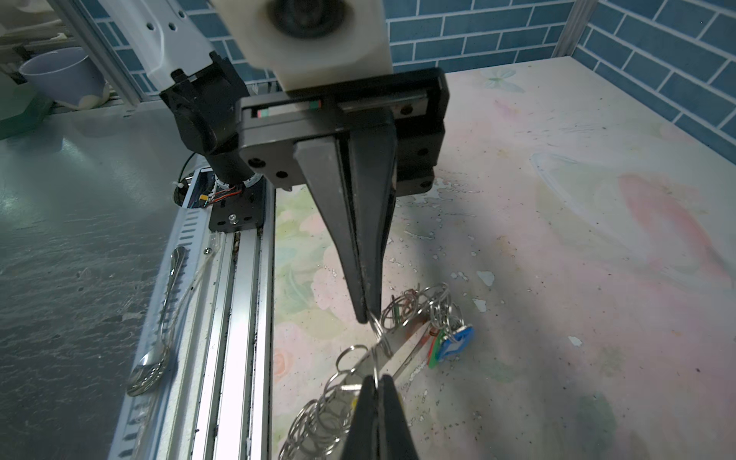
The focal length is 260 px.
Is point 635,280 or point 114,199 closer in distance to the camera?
point 635,280

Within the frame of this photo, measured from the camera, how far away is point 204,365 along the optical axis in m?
0.260

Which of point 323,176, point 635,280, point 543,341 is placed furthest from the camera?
point 635,280

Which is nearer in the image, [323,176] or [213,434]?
[323,176]

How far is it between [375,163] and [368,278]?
0.045 meters

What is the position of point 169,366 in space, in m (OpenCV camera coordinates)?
(-0.205, 0.118, 0.258)

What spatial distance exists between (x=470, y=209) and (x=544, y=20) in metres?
0.581

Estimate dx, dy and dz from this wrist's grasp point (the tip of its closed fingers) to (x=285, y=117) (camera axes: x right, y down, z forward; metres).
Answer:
(-0.038, -0.100, 0.018)

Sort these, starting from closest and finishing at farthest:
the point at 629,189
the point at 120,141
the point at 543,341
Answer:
1. the point at 543,341
2. the point at 629,189
3. the point at 120,141

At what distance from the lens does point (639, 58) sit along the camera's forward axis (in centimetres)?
52.4

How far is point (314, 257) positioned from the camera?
12.92 inches

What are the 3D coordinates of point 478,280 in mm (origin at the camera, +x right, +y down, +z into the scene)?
(122, 43, 304)

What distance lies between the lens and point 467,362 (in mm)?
255

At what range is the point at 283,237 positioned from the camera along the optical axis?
0.347 metres

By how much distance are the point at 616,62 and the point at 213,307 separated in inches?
34.60

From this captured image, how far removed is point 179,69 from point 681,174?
0.678 metres

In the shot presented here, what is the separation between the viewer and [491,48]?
637mm

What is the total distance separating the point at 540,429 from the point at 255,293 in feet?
1.023

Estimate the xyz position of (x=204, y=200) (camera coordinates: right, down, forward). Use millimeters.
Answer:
(-251, -55, 384)

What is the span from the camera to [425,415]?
0.759 feet

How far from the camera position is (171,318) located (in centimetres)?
28.6

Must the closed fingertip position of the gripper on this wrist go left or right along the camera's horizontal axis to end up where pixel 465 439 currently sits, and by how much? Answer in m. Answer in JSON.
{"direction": "right", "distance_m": 0.078}

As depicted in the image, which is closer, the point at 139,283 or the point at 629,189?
the point at 139,283

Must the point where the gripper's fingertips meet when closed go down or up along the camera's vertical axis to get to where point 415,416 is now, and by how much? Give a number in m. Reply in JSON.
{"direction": "down", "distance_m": 0.096}

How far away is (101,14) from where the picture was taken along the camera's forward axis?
0.468m

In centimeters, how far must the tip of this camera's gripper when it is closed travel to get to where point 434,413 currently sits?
17.6

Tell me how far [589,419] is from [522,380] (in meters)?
0.058
